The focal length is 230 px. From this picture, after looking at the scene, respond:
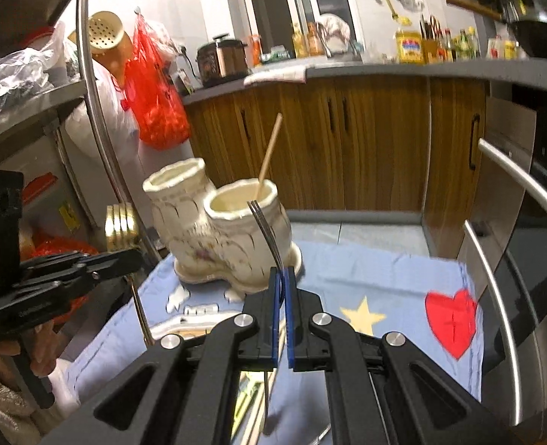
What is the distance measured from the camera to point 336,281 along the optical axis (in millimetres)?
265

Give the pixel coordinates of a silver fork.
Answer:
(265,230)

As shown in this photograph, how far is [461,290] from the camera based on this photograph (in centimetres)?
20.1

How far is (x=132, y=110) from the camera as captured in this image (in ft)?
2.220

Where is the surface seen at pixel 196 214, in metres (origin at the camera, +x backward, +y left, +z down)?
(-0.248, 0.085, -0.009)

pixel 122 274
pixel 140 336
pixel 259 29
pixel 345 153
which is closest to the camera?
pixel 122 274

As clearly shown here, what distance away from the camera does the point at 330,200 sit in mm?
1136

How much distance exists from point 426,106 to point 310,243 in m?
0.855

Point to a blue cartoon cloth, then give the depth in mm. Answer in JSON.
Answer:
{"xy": [388, 284], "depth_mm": 241}

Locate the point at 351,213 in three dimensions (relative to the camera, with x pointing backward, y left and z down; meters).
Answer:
(-1.140, -0.399, -0.044)

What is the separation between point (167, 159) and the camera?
41.12 inches

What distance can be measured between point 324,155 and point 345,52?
0.688 metres

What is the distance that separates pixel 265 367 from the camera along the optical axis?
0.224 ft

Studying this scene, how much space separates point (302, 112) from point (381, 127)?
0.344 metres

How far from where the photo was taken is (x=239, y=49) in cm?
99.4

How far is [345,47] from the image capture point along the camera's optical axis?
100.1 centimetres

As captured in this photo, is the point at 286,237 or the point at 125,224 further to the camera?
the point at 286,237

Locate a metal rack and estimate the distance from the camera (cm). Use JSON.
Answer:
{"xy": [92, 121], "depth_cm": 37.2}

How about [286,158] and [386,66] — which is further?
[286,158]

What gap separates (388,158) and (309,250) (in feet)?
2.668
